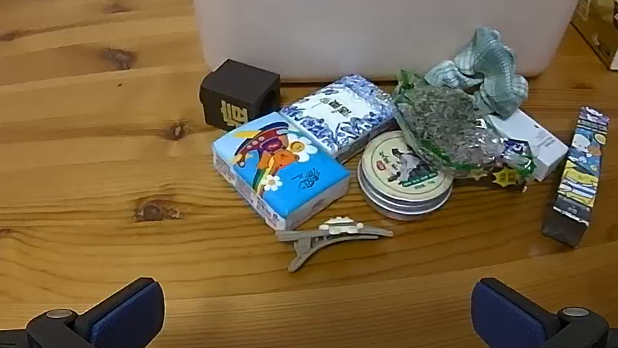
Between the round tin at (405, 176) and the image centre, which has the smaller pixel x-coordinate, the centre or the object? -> the centre
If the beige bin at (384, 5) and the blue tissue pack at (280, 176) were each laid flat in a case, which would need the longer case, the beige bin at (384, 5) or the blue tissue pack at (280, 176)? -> the beige bin
